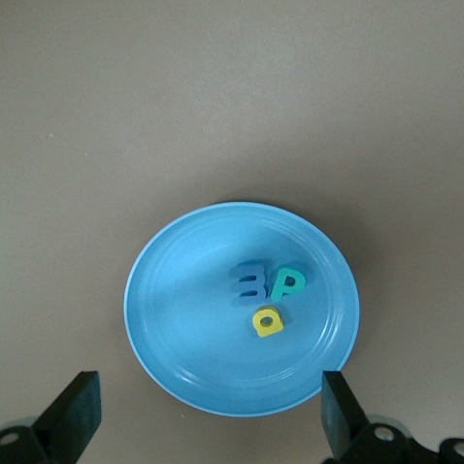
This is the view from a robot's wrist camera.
How wide does the blue plate measure? (Unit: mm) Leave out the unit.
195
Depth reading at the blue plate? (Unit: mm) Leave out the unit.
342
